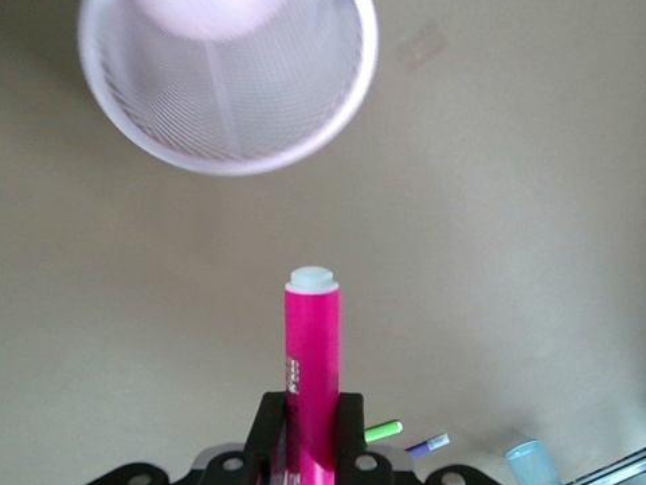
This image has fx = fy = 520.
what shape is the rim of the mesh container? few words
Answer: round, like a circle
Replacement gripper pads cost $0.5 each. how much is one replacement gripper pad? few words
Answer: $0.5 each
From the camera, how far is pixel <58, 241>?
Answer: About 32.4 cm.
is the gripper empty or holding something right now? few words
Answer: holding a marker
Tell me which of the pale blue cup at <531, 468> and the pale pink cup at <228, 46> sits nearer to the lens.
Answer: Closer: the pale pink cup
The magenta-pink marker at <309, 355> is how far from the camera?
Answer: The magenta-pink marker at <309, 355> sits about 14.0 cm away.
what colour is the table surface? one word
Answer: beige
